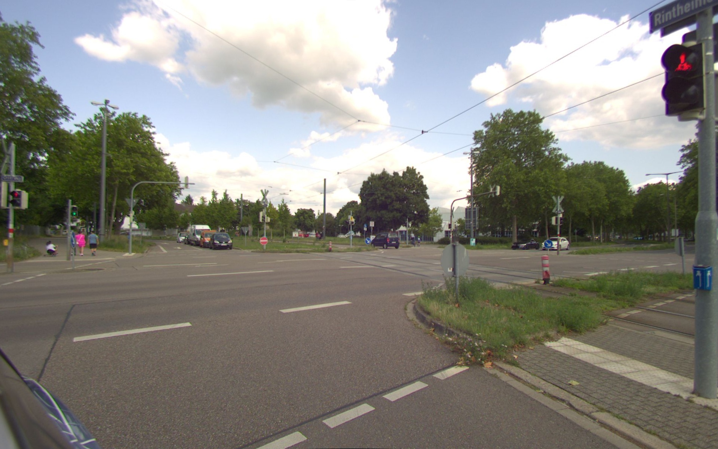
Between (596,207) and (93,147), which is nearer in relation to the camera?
(93,147)

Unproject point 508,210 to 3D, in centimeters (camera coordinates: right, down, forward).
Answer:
(2352, -193, 5682)

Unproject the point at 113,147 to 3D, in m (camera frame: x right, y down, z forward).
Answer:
(-24.82, -7.64, 38.59)

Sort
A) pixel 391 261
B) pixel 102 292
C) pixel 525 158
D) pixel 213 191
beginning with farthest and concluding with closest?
pixel 213 191, pixel 525 158, pixel 391 261, pixel 102 292

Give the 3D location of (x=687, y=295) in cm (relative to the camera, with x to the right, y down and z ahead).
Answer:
(797, 167, 891)

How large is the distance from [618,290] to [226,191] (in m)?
45.6

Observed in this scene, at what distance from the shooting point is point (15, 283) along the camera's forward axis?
1042 centimetres

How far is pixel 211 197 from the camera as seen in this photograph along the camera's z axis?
54.1 meters

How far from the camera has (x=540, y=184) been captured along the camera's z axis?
1975 inches

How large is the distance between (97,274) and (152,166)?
27131 millimetres

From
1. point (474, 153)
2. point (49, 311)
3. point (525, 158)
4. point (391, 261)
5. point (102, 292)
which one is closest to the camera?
point (49, 311)

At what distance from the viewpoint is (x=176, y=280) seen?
11.3 meters

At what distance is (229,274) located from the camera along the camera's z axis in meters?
13.0

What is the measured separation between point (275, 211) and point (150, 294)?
53.2 meters

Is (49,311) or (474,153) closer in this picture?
(49,311)

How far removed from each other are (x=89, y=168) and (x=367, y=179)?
4077 cm

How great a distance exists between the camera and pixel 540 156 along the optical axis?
49632 mm

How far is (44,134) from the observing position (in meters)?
24.5

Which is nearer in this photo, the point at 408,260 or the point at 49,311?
the point at 49,311

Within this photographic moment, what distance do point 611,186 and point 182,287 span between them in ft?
294

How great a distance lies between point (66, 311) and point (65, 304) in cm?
77

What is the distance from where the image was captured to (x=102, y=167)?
3432cm

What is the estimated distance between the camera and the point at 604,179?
259 ft
